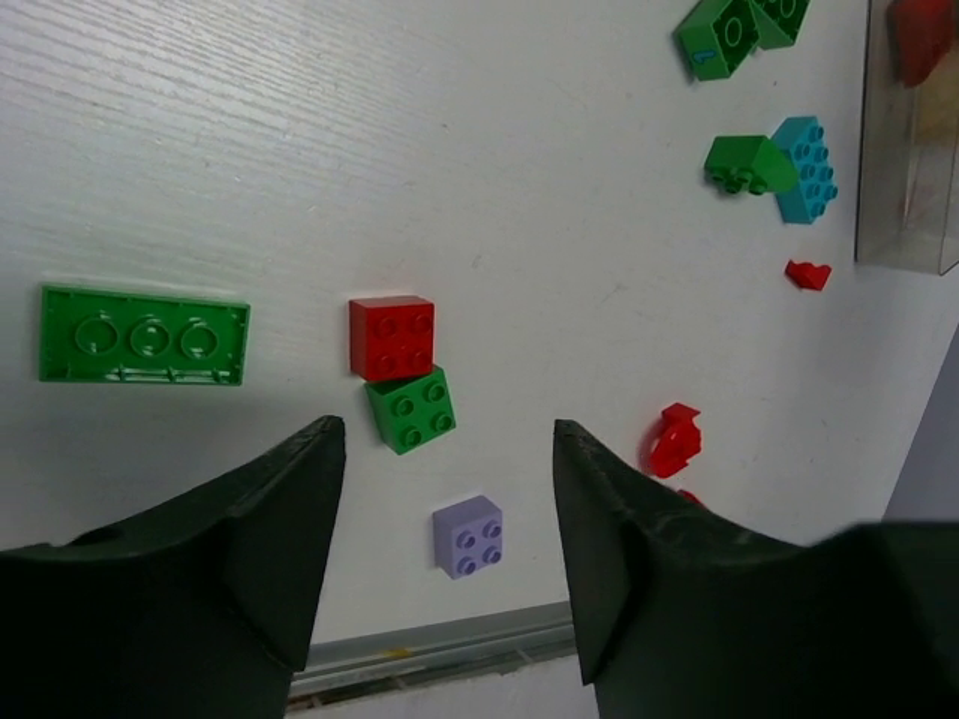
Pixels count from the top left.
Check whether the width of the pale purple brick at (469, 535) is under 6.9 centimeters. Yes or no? yes
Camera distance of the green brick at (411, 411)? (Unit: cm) 25.7 centimeters
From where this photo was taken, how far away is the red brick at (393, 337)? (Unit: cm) 24.2 centimeters
